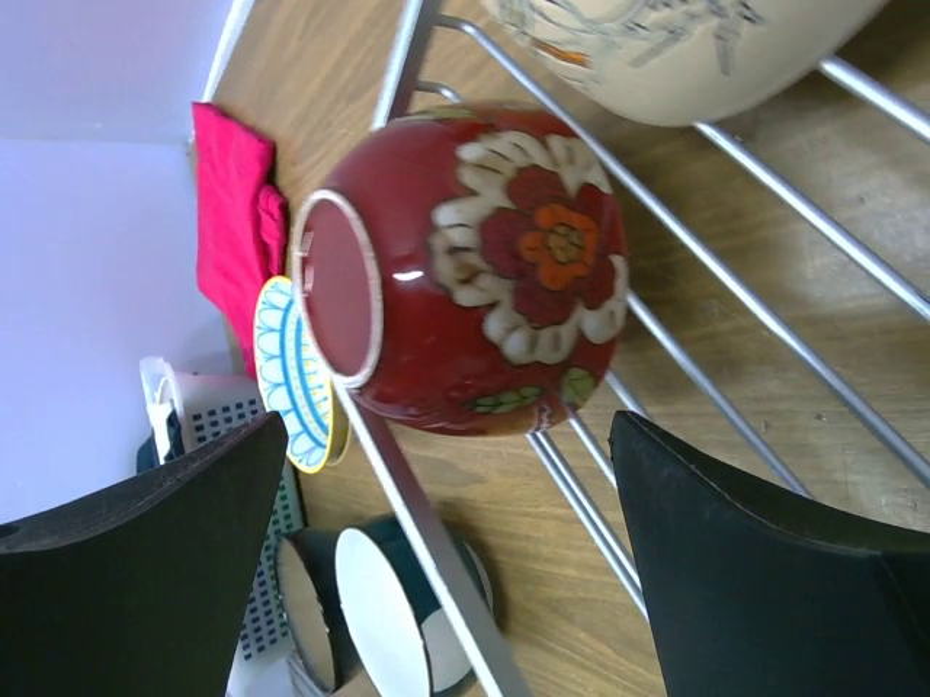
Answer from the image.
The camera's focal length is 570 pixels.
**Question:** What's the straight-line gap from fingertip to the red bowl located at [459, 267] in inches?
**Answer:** 1.6

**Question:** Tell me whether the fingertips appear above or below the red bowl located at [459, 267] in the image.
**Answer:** below

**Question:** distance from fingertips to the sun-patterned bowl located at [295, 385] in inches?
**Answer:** 11.0

